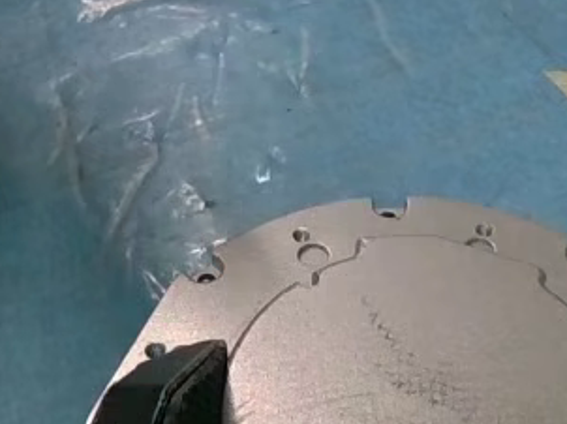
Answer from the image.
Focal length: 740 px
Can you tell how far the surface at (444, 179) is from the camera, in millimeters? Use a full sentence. Along the camera's viewing axis, the surface at (444, 179) is 192 mm out.
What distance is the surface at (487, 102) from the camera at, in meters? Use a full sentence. The distance between the lens and the surface at (487, 102) is 0.212 m.
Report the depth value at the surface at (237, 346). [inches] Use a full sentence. Measured from the camera, the surface at (237, 346) is 4.0 in away.
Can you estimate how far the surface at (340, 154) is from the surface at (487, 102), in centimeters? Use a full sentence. The segment joining the surface at (487, 102) and the surface at (340, 154) has a length of 4.5 cm.
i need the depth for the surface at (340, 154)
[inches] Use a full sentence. The distance from the camera to the surface at (340, 154) is 8.1 in.
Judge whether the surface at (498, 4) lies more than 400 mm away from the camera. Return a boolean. False
